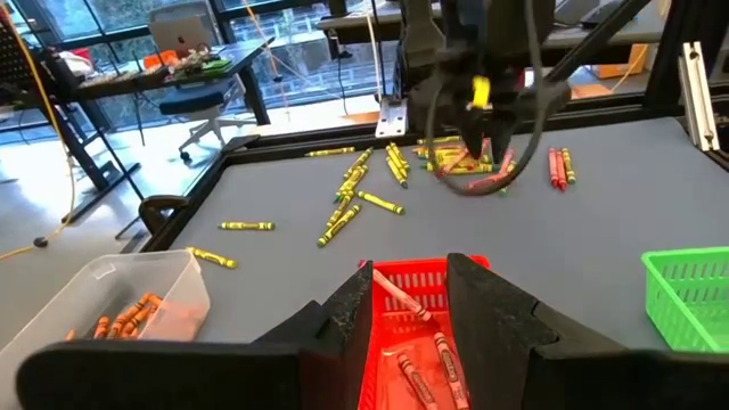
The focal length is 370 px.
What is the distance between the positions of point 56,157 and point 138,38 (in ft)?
4.228

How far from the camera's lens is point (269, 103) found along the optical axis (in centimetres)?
313.3

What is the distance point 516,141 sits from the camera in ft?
1.901

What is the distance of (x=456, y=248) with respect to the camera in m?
0.415

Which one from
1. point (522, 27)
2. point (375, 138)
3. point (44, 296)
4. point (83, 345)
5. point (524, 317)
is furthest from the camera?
point (44, 296)

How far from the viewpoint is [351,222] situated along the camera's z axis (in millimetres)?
485

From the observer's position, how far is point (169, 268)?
1.290 ft

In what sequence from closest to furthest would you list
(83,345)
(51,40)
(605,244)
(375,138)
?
(83,345) < (605,244) < (375,138) < (51,40)

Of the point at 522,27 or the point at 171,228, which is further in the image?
the point at 171,228

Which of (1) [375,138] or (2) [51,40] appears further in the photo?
(2) [51,40]

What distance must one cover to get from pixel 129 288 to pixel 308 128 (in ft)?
1.429

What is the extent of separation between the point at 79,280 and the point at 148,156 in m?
3.146

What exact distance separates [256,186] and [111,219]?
86.97 inches

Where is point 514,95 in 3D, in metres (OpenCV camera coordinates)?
(0.148, -0.115, 0.370)

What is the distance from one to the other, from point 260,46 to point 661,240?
7.599 feet

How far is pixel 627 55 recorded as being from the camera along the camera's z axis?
0.771 meters

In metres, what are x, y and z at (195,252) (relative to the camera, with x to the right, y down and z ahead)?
(-0.224, 0.057, 0.477)

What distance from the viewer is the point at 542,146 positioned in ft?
1.840

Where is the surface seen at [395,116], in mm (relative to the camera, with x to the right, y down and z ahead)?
(52, -170, 683)

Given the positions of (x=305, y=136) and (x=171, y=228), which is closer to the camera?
(x=171, y=228)

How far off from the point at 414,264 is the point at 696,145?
46.0 centimetres

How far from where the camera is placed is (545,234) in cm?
41.1

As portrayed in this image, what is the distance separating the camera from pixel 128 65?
205.3cm
